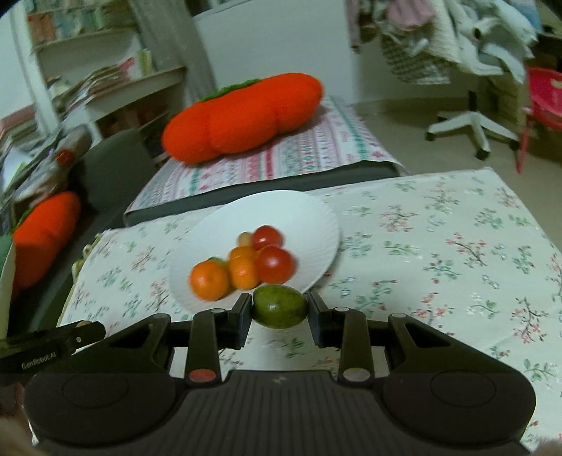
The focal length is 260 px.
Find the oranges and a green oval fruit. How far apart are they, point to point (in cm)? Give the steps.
Oranges: at (210, 281), depth ≈ 25.4 cm
Green oval fruit: at (280, 306), depth ≈ 12.4 cm
Difference in the image plane ≈ 7.0 cm
Depth difference = 25.4 - 12.4 = 13.0 cm
Distance = √(difference in the image plane² + depth difference²) = √(7.0² + 13.0²) = 14.8 cm
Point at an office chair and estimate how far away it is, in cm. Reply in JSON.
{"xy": [470, 122], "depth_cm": 97.3}
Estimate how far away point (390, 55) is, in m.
0.896
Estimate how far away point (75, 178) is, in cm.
52.2
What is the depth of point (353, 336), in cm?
7.6
